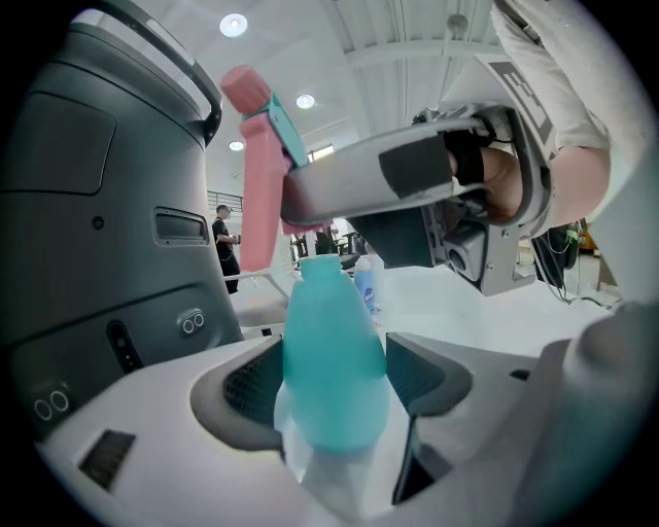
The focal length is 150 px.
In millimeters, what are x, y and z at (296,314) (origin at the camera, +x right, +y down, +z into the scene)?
(-18, 28, 78)

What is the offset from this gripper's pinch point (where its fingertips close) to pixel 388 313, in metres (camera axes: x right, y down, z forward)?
(0.116, 0.059, 0.205)

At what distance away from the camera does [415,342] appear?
0.213 feet

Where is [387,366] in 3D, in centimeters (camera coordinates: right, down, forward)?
(3.3, 6.2, 7.8)

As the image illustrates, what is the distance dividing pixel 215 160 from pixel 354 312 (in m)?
6.689

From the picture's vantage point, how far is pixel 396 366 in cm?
6.9

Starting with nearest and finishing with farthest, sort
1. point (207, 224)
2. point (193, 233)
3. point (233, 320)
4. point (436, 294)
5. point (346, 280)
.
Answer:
point (346, 280)
point (193, 233)
point (207, 224)
point (233, 320)
point (436, 294)

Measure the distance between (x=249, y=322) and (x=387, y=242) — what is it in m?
0.583

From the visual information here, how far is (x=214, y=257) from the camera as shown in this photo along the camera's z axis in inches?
11.45

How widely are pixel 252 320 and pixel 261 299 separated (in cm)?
10.2

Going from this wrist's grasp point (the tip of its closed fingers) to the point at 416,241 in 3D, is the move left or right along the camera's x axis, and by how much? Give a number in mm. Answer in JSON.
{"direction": "right", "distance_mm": 69}

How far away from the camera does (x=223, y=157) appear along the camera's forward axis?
432.3 centimetres

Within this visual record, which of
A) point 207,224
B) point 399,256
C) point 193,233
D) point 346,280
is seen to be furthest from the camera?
point 207,224

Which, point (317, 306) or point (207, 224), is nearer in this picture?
point (317, 306)

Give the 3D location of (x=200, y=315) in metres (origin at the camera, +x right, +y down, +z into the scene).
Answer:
(-0.225, 0.093, 0.212)

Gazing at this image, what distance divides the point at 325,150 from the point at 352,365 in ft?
20.040

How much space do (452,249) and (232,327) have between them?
0.412 meters

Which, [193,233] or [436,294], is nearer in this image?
[193,233]

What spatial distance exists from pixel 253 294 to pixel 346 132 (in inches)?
219.29

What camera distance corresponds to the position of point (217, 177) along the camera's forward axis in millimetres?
4465

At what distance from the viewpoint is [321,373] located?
66 millimetres

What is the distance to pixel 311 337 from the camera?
0.071 m

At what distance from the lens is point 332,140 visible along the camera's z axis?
14.460 feet

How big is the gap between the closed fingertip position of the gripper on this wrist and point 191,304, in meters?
0.254

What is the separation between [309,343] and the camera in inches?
2.77

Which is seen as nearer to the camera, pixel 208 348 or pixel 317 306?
pixel 317 306

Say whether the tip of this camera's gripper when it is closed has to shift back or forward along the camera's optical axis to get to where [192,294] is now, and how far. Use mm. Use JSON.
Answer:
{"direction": "forward", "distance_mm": 96}
